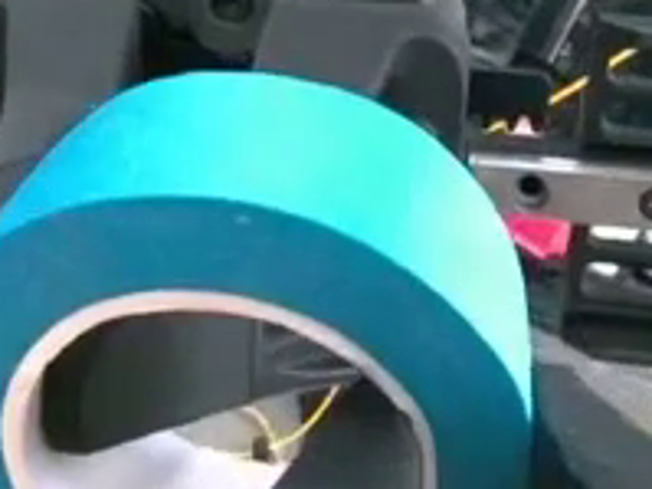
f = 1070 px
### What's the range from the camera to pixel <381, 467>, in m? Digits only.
0.081

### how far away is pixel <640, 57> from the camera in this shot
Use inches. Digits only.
6.9

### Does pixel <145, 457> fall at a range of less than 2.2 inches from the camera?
No.

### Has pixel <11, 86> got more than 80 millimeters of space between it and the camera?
Yes.

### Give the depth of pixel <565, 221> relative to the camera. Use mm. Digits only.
182

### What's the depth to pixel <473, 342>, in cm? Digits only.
9.1

